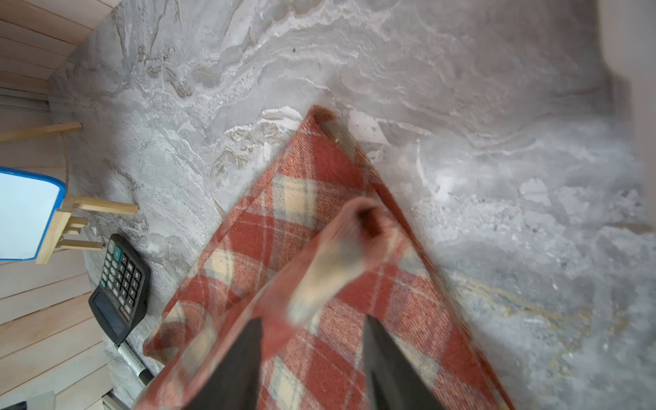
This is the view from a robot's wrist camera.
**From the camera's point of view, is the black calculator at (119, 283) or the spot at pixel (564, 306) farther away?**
the black calculator at (119, 283)

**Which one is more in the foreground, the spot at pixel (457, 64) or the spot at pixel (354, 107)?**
the spot at pixel (457, 64)

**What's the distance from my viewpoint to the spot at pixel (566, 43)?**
approx. 119 millimeters

